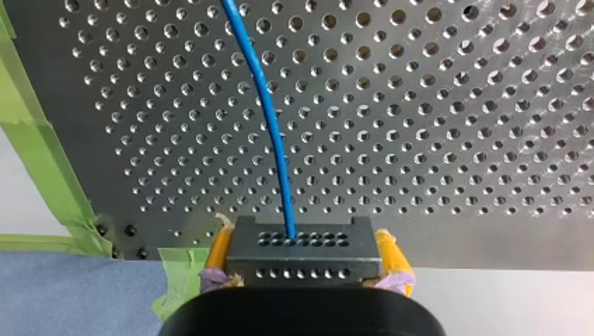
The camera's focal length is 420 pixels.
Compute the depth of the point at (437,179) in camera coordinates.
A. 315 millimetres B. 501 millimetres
A
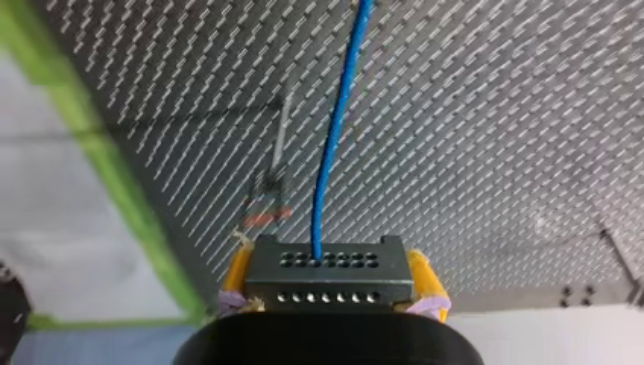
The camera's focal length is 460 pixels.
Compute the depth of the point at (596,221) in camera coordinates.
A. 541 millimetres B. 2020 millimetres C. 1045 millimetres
A
